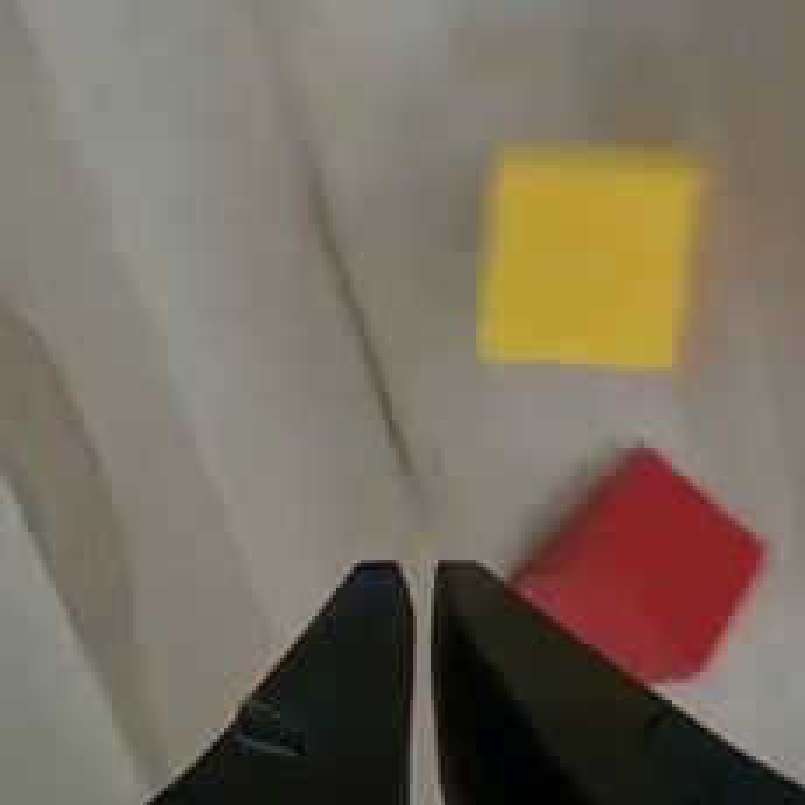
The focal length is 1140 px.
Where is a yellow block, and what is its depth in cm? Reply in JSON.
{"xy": [596, 204], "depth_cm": 16.5}
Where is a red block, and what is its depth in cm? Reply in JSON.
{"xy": [642, 572], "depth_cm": 19.9}
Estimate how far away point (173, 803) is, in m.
0.06
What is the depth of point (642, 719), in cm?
7.3
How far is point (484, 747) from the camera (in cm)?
8.3
